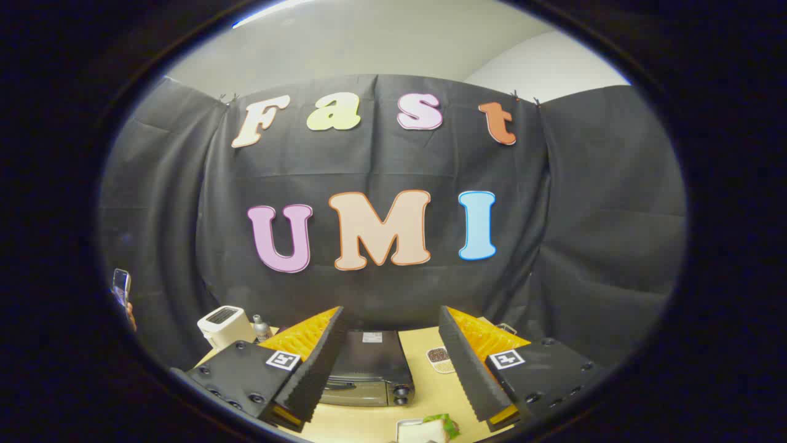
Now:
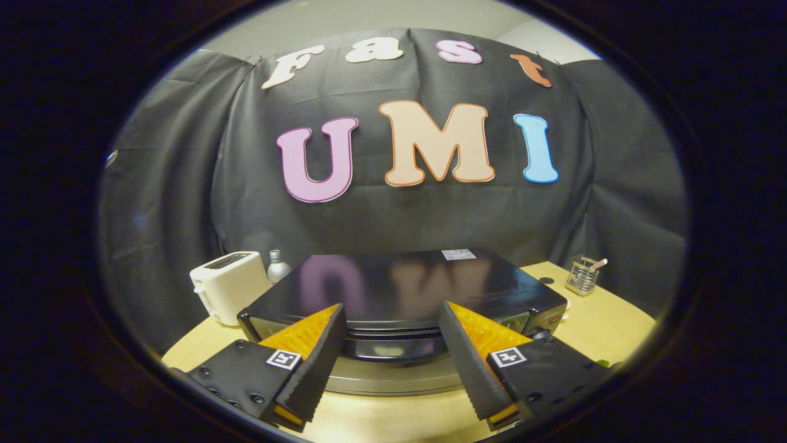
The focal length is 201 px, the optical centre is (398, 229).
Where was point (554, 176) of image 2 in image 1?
[491, 251]
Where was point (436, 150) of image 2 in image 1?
[377, 241]
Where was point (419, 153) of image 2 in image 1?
[362, 244]
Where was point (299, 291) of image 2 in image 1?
hidden
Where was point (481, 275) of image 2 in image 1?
[371, 360]
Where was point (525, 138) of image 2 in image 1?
[467, 217]
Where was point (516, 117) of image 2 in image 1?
[462, 195]
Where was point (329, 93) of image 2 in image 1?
[289, 171]
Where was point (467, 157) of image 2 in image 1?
[405, 244]
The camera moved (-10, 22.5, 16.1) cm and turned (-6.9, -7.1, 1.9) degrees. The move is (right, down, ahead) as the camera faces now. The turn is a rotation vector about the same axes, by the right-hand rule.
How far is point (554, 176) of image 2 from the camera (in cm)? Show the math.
Match in image 1: (491, 251)
Lens distortion: too large to triangulate
Depth ≈ 57.9 cm
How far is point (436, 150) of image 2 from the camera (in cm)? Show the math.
Match in image 1: (377, 241)
Lens distortion: too large to triangulate
Depth ≈ 55.3 cm
